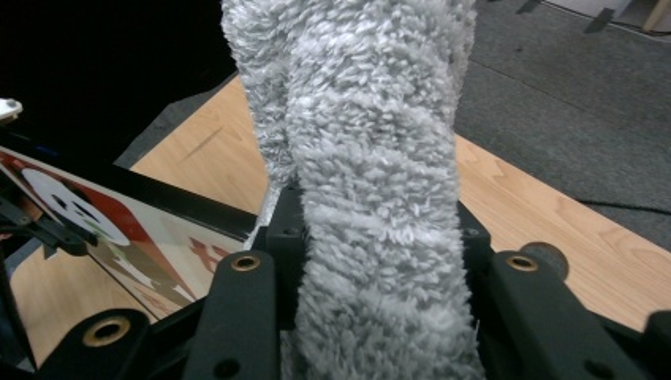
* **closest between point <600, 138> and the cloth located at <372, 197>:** cloth located at <372, 197>
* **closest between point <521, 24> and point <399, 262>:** point <399, 262>
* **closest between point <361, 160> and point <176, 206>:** point <361, 160>
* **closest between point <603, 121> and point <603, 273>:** point <603, 273>
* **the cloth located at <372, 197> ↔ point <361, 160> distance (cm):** 0.8
